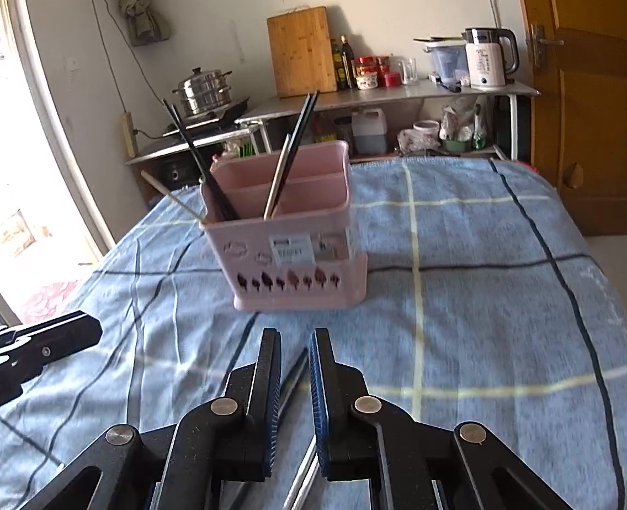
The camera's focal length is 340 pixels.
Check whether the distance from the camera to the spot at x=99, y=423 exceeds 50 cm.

no

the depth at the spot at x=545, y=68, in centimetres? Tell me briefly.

Along the camera's viewing axis, the spot at x=545, y=68 is 95.8 cm out.

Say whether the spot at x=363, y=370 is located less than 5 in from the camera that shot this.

no

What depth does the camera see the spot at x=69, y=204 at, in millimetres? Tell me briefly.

The spot at x=69, y=204 is at a depth of 1300 mm.

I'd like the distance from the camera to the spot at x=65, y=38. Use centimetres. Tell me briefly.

The distance between the lens and the spot at x=65, y=38 is 99.7 cm.

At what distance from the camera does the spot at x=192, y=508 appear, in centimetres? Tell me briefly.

From where the picture was taken, the spot at x=192, y=508 is about 4.7 cm away.

